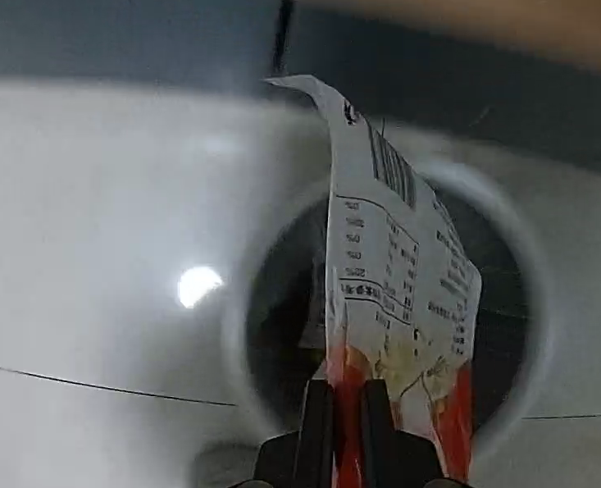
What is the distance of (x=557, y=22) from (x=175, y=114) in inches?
19.68

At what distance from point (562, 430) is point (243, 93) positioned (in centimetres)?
62.2

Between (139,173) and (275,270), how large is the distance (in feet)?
0.921

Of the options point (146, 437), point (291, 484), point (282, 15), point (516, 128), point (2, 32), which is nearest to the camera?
point (291, 484)

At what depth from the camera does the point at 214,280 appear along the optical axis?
0.573 metres

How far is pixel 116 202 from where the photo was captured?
0.559 meters

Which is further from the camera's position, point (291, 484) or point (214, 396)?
point (214, 396)

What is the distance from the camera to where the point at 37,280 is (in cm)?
55.1

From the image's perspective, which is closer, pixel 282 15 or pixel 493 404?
pixel 282 15

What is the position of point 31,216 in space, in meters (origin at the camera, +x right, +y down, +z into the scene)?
(-0.326, -0.036, 0.548)

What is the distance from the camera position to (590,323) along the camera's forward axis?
62.4 centimetres

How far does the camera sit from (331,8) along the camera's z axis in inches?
9.99

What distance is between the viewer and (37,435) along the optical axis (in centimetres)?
55.6

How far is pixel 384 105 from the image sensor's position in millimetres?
453

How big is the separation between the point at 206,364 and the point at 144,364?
75 millimetres

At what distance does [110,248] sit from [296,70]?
31.8 centimetres

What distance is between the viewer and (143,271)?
56.5cm

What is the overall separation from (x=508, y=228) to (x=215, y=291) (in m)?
0.345

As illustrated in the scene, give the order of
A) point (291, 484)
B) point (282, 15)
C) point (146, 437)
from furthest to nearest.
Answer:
point (146, 437)
point (282, 15)
point (291, 484)

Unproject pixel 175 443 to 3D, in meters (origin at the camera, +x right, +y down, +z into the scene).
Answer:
(-0.158, 0.243, 0.575)

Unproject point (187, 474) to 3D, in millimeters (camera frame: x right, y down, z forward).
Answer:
(-147, 288, 578)

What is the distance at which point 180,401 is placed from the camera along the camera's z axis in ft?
1.885

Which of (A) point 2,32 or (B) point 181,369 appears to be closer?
(A) point 2,32
